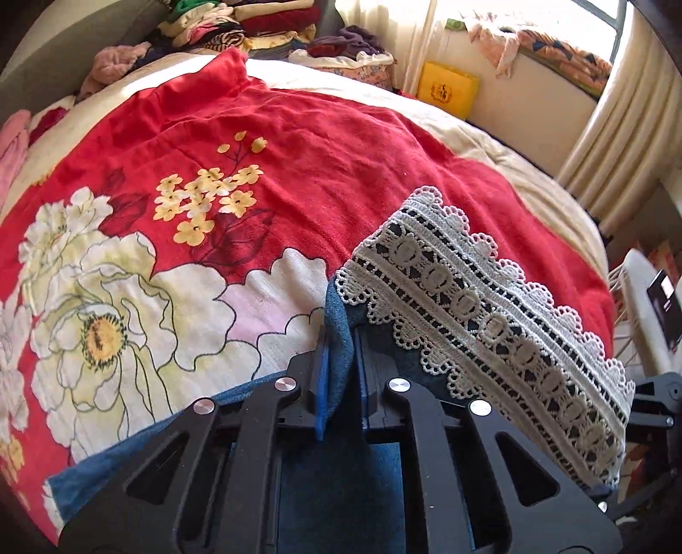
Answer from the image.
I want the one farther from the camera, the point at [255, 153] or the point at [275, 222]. point at [255, 153]
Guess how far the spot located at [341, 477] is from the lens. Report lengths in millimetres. 77
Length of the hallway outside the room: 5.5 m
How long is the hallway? The hallway is 5.5 m long.
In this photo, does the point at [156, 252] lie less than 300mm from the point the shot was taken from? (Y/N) Y
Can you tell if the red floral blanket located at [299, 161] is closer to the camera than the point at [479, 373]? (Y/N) N
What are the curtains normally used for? Covering a window and blocking light.
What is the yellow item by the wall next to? The yellow item is next to the pale curtain, below the window area.
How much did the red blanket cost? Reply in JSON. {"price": null, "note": "can't tell from the photo"}
